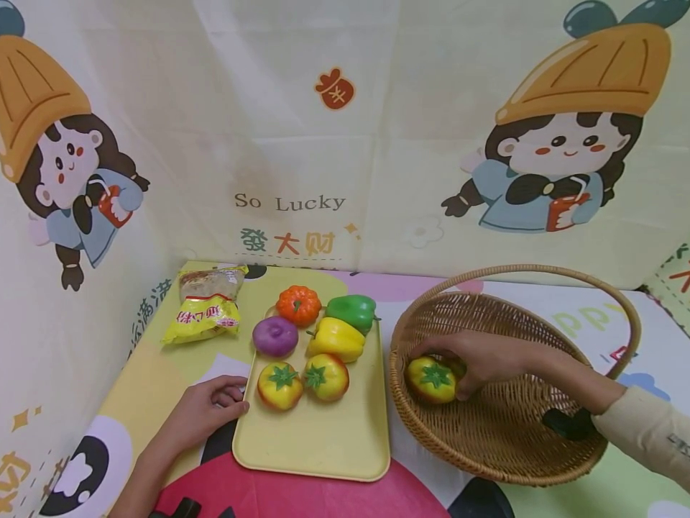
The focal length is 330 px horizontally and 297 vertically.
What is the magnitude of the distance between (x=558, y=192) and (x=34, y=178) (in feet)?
2.527

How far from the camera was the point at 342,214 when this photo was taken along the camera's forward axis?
65.8 cm

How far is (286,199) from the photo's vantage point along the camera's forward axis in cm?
61.2

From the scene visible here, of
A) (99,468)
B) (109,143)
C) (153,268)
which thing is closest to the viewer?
(99,468)

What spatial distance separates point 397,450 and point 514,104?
0.576 m

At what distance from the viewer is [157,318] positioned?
1.986 feet

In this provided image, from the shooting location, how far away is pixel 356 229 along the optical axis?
68.4 cm

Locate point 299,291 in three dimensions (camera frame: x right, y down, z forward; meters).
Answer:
(-0.085, 0.065, 0.606)

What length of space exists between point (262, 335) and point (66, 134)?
443mm

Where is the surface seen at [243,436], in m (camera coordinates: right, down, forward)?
(-0.148, 0.287, 0.468)

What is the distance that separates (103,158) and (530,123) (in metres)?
0.676

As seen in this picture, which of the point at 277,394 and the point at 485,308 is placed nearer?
the point at 277,394

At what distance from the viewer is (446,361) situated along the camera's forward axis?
1.766ft

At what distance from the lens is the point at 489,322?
586 mm

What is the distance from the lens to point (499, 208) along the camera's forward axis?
0.630 m

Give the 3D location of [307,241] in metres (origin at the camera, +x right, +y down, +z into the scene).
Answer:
(-0.079, -0.040, 0.688)

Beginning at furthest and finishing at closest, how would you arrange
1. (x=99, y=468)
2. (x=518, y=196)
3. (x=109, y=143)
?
(x=518, y=196) → (x=109, y=143) → (x=99, y=468)

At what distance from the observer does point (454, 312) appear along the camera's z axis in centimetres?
59.4

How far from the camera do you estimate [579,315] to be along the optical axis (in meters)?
0.699

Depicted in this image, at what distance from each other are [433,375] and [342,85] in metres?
0.489

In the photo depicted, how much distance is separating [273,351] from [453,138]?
18.84 inches

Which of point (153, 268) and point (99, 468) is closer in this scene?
point (99, 468)

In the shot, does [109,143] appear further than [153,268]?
No
